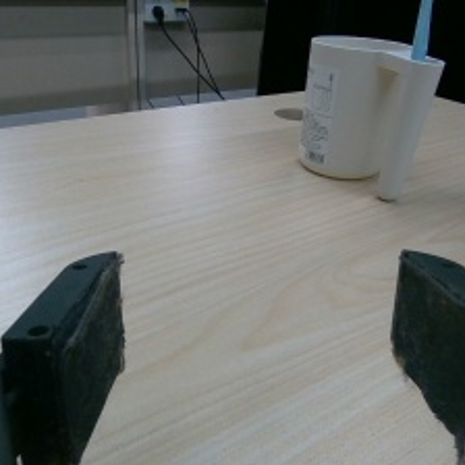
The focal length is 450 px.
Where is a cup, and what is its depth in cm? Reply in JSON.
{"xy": [372, 88], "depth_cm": 31.5}
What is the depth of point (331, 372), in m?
0.190
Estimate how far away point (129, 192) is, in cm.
32.4
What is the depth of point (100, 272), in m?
0.090
